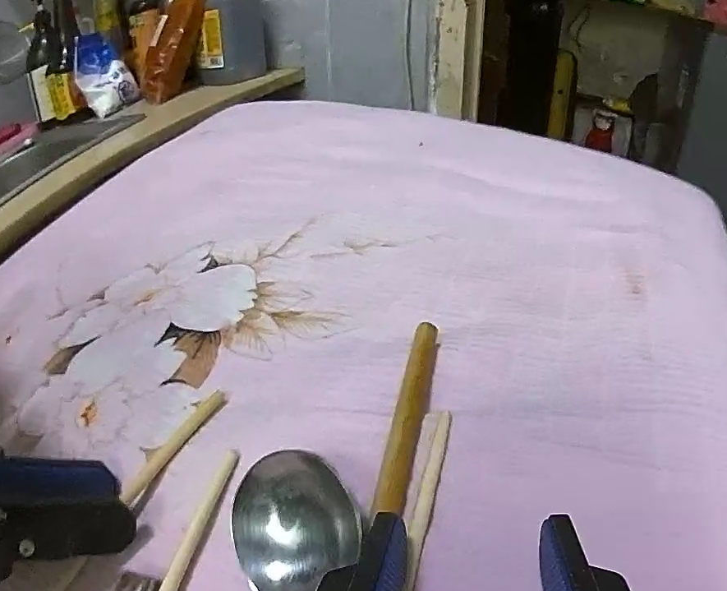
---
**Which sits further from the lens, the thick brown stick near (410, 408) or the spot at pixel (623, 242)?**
the spot at pixel (623, 242)

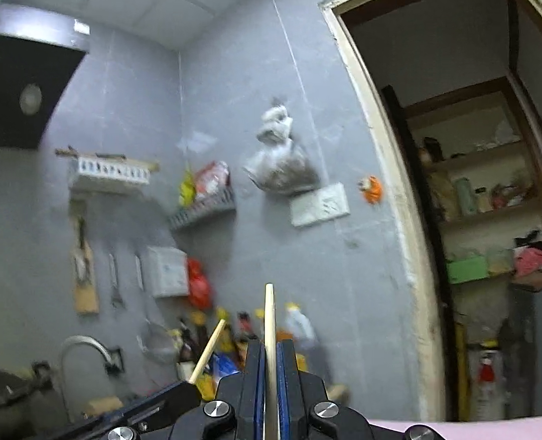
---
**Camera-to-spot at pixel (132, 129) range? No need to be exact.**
about 1.09 m

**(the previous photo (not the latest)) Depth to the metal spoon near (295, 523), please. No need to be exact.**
about 0.12 m

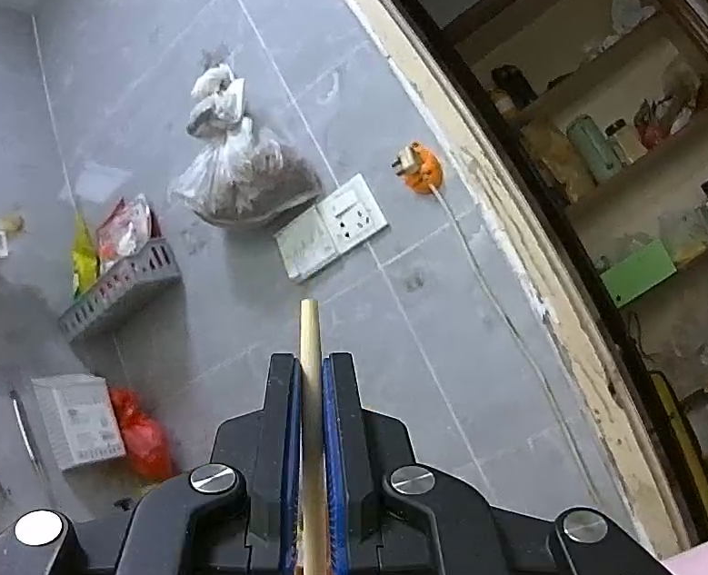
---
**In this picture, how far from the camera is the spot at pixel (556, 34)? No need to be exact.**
about 1.89 m

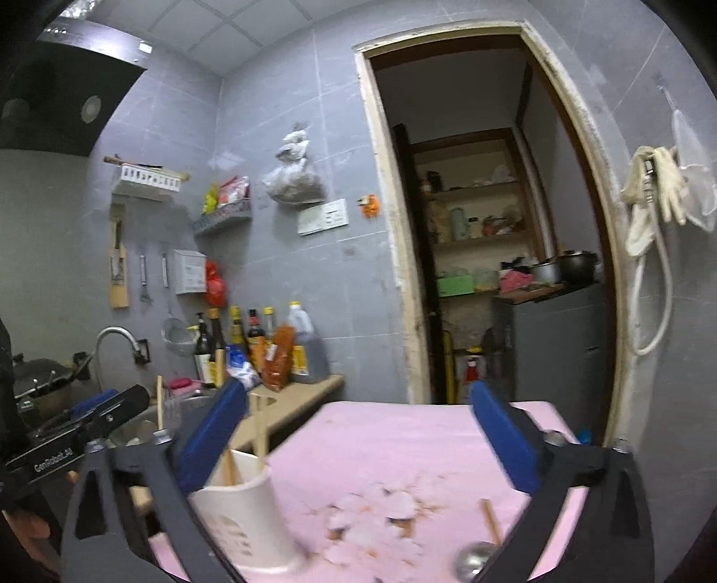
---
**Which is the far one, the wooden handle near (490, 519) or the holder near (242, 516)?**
the wooden handle

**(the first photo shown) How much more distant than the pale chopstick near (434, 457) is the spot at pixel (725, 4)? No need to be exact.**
about 0.93 m

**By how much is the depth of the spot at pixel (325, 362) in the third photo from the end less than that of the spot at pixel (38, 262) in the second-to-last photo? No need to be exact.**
0.22 m

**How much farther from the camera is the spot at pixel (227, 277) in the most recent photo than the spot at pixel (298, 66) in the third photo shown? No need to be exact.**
0.21 m

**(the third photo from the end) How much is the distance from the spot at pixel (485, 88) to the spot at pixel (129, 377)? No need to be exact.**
about 2.46 m

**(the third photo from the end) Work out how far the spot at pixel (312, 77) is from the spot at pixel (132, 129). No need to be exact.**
about 0.69 m

